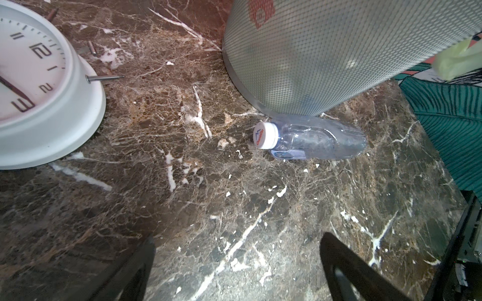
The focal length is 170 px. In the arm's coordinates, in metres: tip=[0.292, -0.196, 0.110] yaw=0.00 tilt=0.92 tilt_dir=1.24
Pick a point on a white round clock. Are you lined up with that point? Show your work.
White round clock: pixel (39, 91)
Where the gripper would land if it went straight down: (197, 232)
Offset right in the picture ≈ -0.133 m
Offset up in the picture ≈ 0.094 m
Picture right, in the arm's axes = (cos(yaw), sin(yaw)) = (cos(0.00), sin(0.00)) = (1.000, 0.000)
Picture up, in the arm's axes = (-sin(yaw), cos(yaw)) = (0.000, 1.000)
Move = offset right × picture right + offset up × picture up = -0.133 × (1.000, 0.000) + 0.094 × (0.000, 1.000) = (-0.133, 0.094) m
Target = tip + move = (0.292, -0.196) + (-0.133, 0.094) = (0.159, -0.102) m
Distance to move = √((-0.133)² + 0.094²) = 0.163 m
Lined up (within 0.02 m)? 0.163 ≥ 0.02, so no
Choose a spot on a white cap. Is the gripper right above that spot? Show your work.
White cap: pixel (269, 135)
Where the gripper would land if it went straight down: (197, 232)
Offset right in the picture ≈ 0.067 m
Offset up in the picture ≈ 0.096 m
Picture right, in the arm's axes = (cos(yaw), sin(yaw)) = (cos(0.00), sin(0.00)) = (1.000, 0.000)
Picture up, in the arm's axes = (-sin(yaw), cos(yaw)) = (0.000, 1.000)
Move = offset right × picture right + offset up × picture up = 0.067 × (1.000, 0.000) + 0.096 × (0.000, 1.000) = (0.067, 0.096) m
Target = tip + move = (0.292, -0.196) + (0.067, 0.096) = (0.359, -0.100) m
Distance to move = √(0.067² + 0.096²) = 0.117 m
Lined up (within 0.02 m)? 0.117 ≥ 0.02, so no
